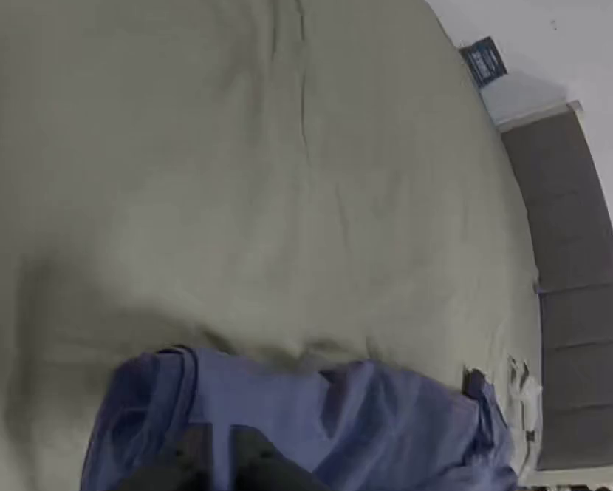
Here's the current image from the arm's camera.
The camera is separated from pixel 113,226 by 14.8 centimeters.
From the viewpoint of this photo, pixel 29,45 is 12.8 centimeters away.
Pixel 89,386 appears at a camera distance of 12.6 centimeters.
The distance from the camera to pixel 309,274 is 24.8 centimeters.
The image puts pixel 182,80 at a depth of 19.3 centimeters.
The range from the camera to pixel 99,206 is 14.4 centimeters.
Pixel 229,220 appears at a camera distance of 20.0 centimeters.
